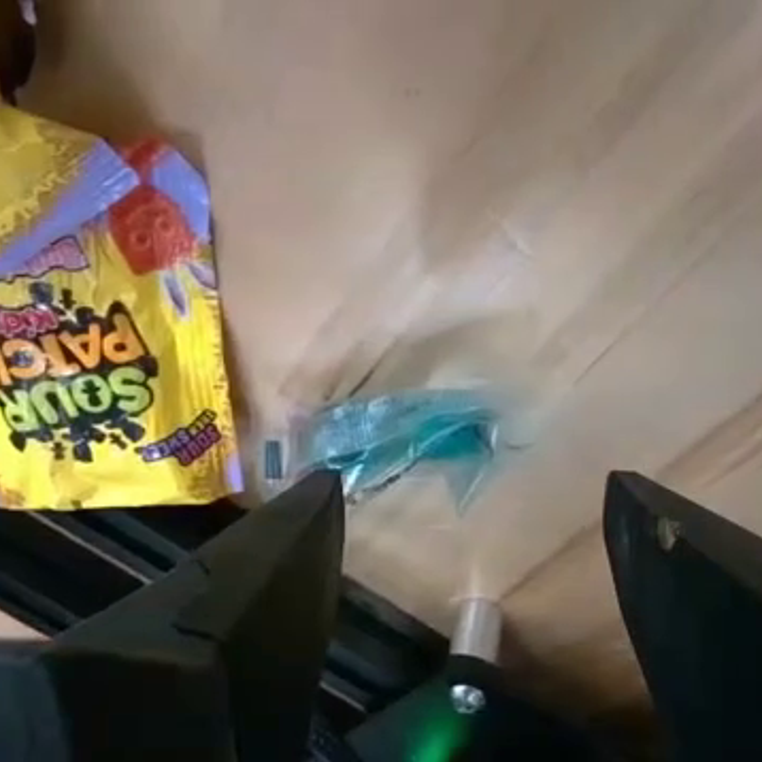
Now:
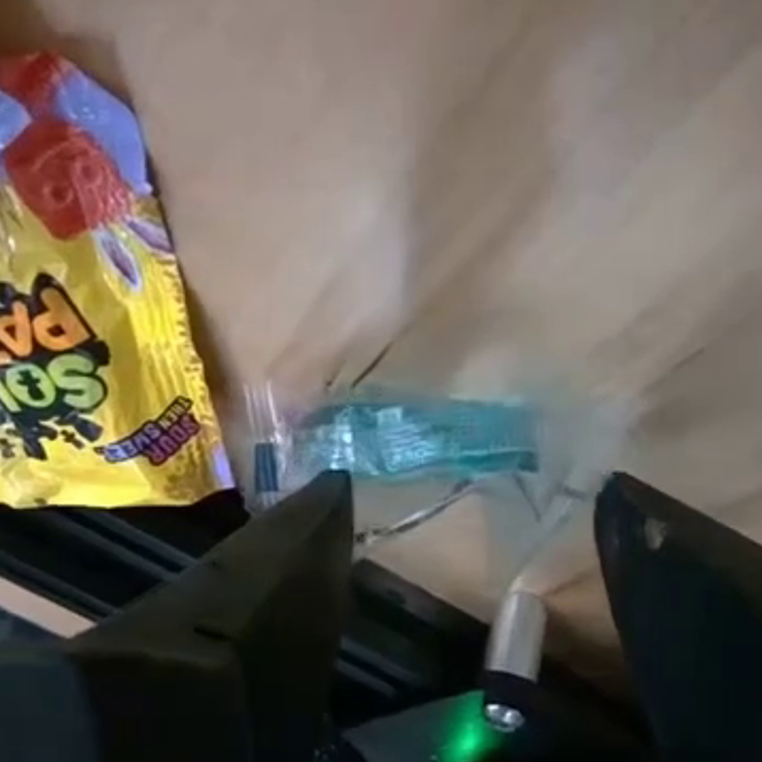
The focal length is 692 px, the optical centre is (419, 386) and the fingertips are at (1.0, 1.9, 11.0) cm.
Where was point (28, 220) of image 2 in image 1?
[116, 258]
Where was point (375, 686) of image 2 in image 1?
[350, 693]
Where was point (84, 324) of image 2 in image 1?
[141, 343]
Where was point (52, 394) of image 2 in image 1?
[108, 400]
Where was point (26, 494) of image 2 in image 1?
[65, 497]
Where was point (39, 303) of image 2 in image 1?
[110, 324]
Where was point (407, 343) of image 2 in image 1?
[390, 363]
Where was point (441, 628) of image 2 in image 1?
[409, 638]
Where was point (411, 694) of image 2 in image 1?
[386, 696]
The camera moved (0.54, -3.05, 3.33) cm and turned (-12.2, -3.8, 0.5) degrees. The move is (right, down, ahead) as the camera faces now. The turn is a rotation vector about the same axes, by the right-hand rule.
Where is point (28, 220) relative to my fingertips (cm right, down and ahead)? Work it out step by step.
In image 1: (116, 258)
Lens distortion: small
Corrected for the turn = (116, 258) rotated by (12.2, 3.8, -0.5) degrees = (150, 105)
Disparity in x = 150 - 28 = 122 px
Pixels from centre = 150 - 419 = -269 px
Depth = (focal length · move right - pixels from centre · move ahead) / disparity = (692 · 0.54 - (-269) · 3.33) / 122 = (373.68 - (-895.77)) / 122 = 1269.45 / 122 = 10.4 cm
Right of the camera = (x - centre x) · depth / focal length = (28 - 419) · 10.4 / 692 = -5.9 cm
Down from the camera = (y - centre y) · depth / focal length = (220 - 386) · 10.4 / 692 = -2.5 cm
Offset = (right, down, depth) - fingertips = (-5.9, -2.5, 10.4) - (1.0, 1.9, 11.0) = (-6.9, -4.4, -0.6) cm
If I closed now, would that point be between the fingertips? no
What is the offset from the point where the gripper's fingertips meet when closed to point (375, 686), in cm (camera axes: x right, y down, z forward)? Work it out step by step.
In image 1: (350, 693)
Lens distortion: small
Corrected for the turn = (350, 693) rotated by (12.2, 3.8, -0.5) degrees = (401, 529)
Disparity in y = 529 - 686 = -157 px
Pixels from centre = 529 - 386 = 143 px
Depth = (focal length · move down - pixels from centre · move ahead) / disparity = (692 · (-3.05) - 143 · 3.33) / (-157) = (-2110.6 - 476.19) / (-157) = -2586.79 / (-157) = 16.5 cm
Right of the camera = (x - centre x) · depth / focal length = (375 - 419) · 16.5 / 692 = -1.0 cm
Down from the camera = (y - centre y) · depth / focal length = (686 - 386) · 16.5 / 692 = 7.2 cm
Offset = (right, down, depth) - fingertips = (-1.0, 7.2, 16.5) - (1.0, 1.9, 11.0) = (-2.0, 5.3, 5.5) cm
If I closed now, would that point be between the fingertips? no
